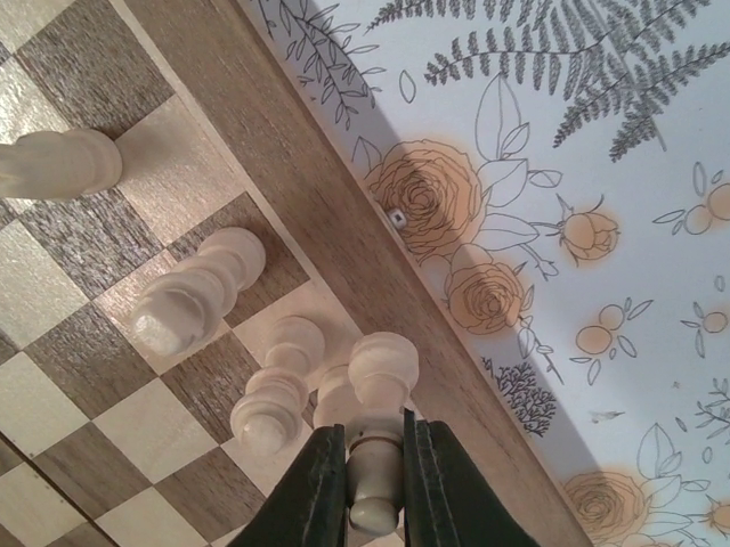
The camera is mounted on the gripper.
Input: How far is the point at (203, 192) away from the point at (258, 438) in centimeters?
Output: 7.0 centimetres
Input: Not the pixel distance, the real one: how far is the point at (454, 426) from the point at (167, 141) in centimeters?
Output: 12.1 centimetres
Input: does the point at (203, 192) sit further than 8 centimetres away from the lens
True or false?
Output: True
Input: how about the point at (494, 332), is it farther than 30 centimetres from the camera
True or false?
Output: False
Input: How much deeper does the point at (454, 426) sit in the image than the point at (167, 141) in centimeters?
Output: 2.5 centimetres
Input: what is distance of the point at (388, 57) to the camera
(in centimeters)
Output: 14.7 centimetres
Input: The point at (680, 162): more than 30 centimetres from the lens or not? True or false?
Output: False
Input: Estimate depth: the point at (258, 438). (in centimeters)
Output: 10.4 centimetres
